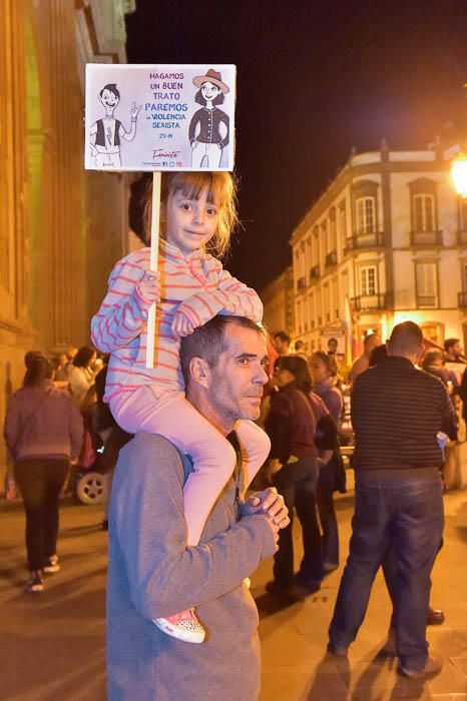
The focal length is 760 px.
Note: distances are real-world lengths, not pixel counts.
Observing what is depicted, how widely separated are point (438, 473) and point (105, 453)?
307 centimetres

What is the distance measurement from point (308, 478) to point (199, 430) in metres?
4.80

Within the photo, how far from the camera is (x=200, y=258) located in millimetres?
2773

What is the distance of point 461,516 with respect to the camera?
9430mm

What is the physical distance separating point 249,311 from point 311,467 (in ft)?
14.5

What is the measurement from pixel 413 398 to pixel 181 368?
2.94 meters

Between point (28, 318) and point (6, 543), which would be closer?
point (6, 543)

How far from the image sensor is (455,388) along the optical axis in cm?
1182

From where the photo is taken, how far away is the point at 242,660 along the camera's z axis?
6.54 ft

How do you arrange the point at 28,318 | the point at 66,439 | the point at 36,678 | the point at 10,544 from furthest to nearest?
the point at 28,318, the point at 10,544, the point at 66,439, the point at 36,678

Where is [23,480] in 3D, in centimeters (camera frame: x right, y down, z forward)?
(-191, 118, 689)

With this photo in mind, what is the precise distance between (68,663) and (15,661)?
0.36 meters

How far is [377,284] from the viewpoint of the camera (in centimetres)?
4966

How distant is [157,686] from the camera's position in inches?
74.6

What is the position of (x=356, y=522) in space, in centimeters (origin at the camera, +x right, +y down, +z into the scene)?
(82, 115, 506)

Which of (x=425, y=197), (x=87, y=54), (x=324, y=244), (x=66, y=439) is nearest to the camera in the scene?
(x=66, y=439)

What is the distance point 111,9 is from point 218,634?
44085mm

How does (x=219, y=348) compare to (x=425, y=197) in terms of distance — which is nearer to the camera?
(x=219, y=348)

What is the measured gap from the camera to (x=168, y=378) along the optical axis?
8.22 feet

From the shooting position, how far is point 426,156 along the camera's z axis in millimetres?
48969

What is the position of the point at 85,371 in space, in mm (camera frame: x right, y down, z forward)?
(-2051, 285, 10523)

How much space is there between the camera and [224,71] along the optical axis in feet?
8.43

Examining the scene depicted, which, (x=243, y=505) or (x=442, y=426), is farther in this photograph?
(x=442, y=426)
